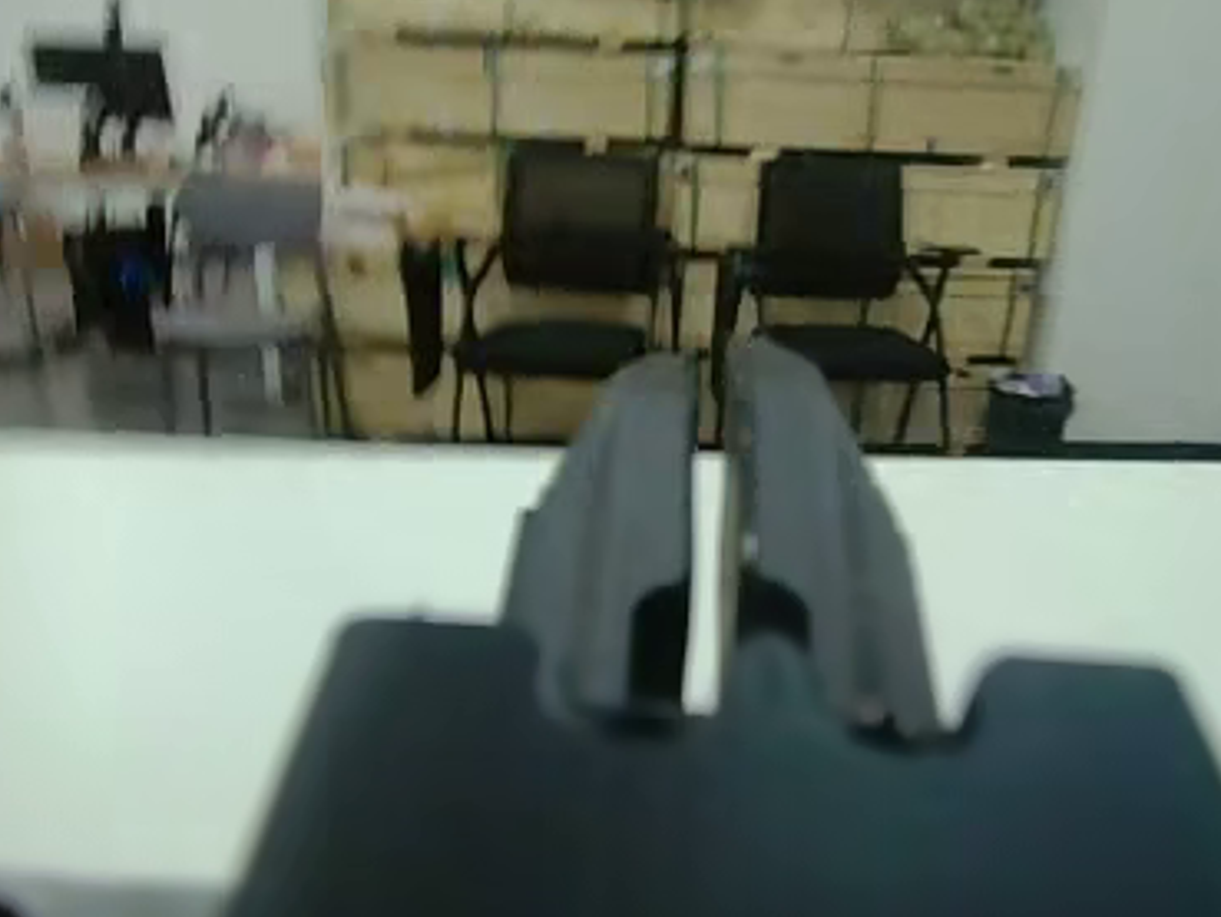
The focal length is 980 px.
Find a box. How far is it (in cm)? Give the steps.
Location: (746, 97)
Endpoints: (685, 94), (870, 107)
Size in the image = √((870 - 685)² + (107 - 94)²) = 185 px
True size ≈ 53.0 cm
Depth = focal length · true size / size in the image = 980 · 53.0 / 185 = 280.8 cm
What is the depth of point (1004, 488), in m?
0.62
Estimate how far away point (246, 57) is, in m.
4.08
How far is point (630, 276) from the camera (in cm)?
269.8
